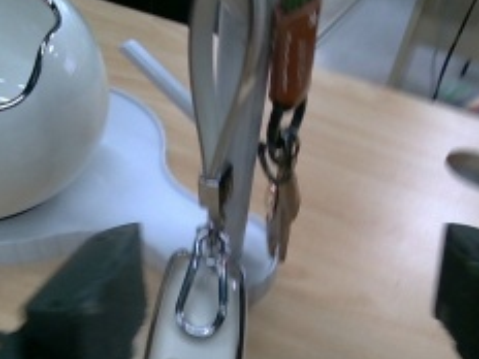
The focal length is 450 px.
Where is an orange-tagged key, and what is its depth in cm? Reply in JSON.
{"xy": [296, 23], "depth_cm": 14.1}
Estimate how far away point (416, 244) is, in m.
0.271
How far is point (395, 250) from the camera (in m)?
0.265
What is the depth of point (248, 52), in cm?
14.9
